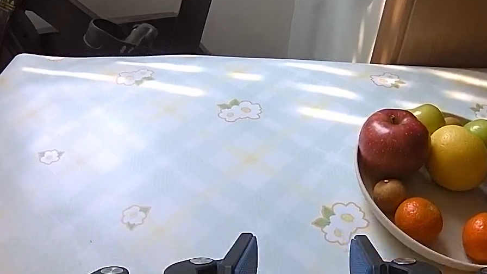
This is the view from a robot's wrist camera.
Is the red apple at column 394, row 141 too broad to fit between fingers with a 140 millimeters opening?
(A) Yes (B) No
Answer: B
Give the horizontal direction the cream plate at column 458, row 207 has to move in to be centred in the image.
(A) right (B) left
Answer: B
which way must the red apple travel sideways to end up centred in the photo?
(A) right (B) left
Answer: B
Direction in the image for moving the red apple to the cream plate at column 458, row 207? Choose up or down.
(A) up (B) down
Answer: B
